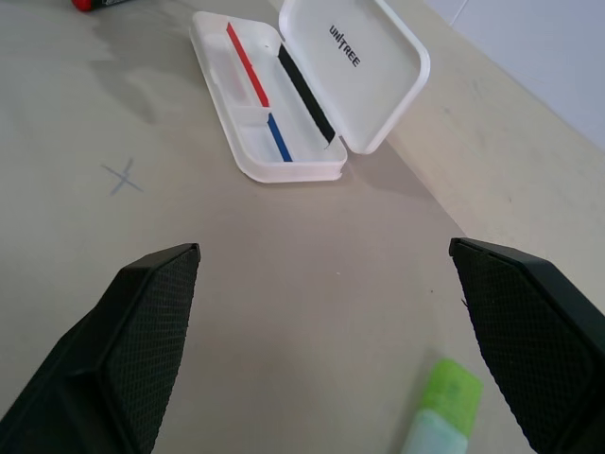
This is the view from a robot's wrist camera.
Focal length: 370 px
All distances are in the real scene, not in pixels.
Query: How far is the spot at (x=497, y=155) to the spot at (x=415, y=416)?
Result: 39.2 centimeters.
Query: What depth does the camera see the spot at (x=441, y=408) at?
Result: 20.6 centimeters.
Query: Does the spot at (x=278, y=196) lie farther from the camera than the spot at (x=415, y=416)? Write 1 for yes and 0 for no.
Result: 1
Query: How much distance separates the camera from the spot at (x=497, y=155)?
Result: 48.3 centimeters.
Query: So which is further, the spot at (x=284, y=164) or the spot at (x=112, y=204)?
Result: The spot at (x=284, y=164).
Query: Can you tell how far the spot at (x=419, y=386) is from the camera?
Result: 21.6 centimeters.
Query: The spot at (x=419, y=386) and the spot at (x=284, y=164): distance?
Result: 16.8 centimeters.
